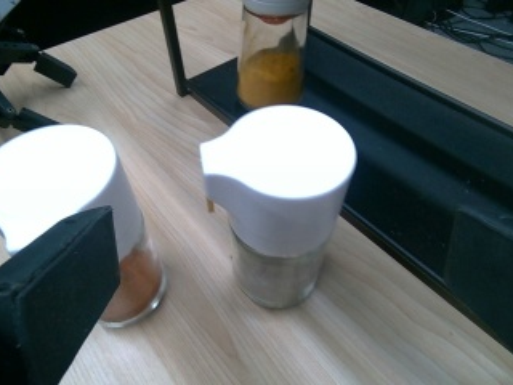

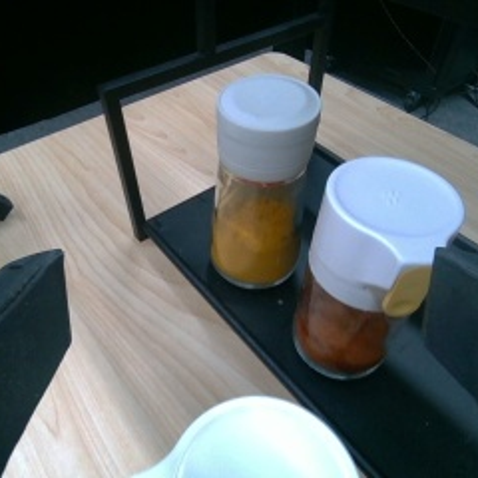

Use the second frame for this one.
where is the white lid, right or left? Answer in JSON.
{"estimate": "right"}

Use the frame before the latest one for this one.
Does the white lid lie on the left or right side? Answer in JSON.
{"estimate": "left"}

